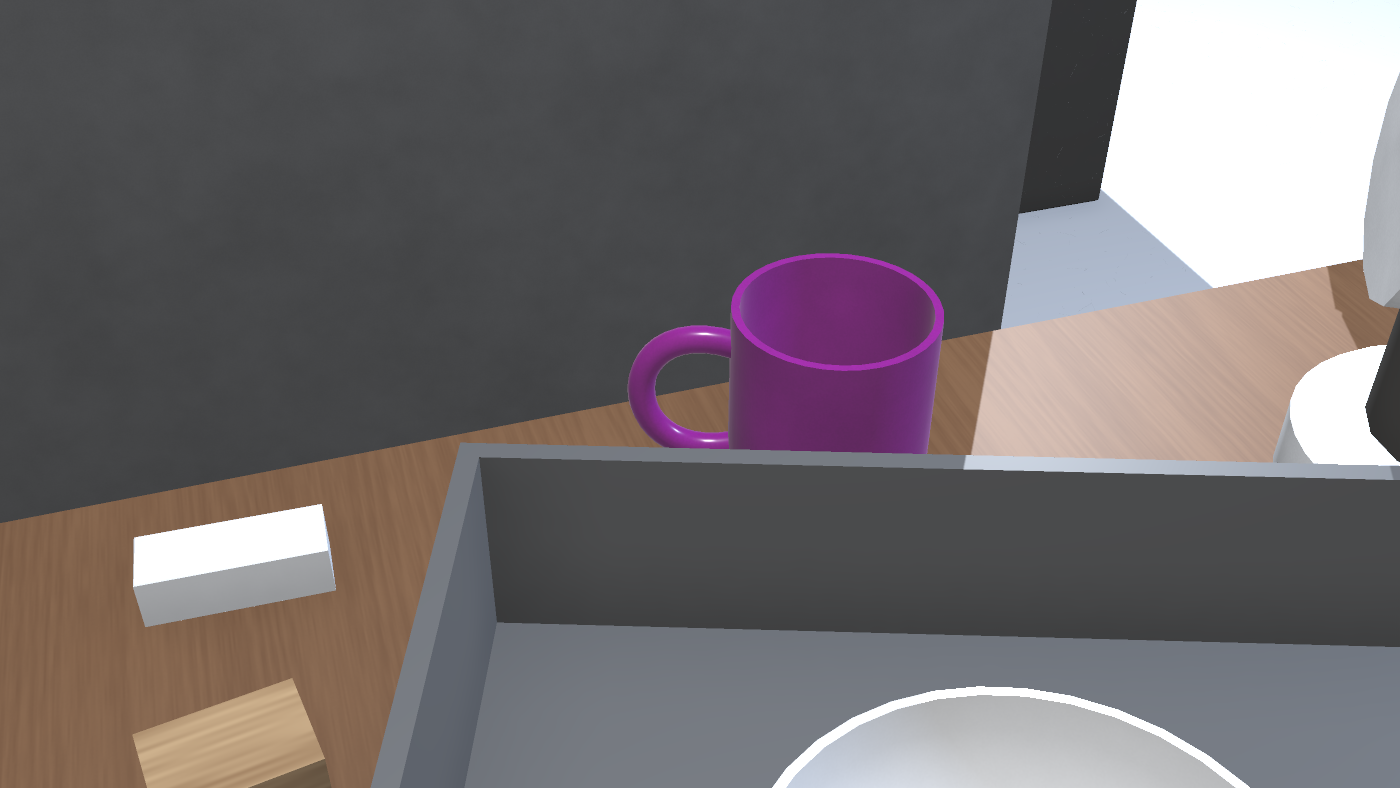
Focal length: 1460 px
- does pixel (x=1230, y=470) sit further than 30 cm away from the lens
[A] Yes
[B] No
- [A] Yes
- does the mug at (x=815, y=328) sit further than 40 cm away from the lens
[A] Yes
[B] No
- [A] Yes
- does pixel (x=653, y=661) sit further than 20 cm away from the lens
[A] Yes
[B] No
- [A] Yes
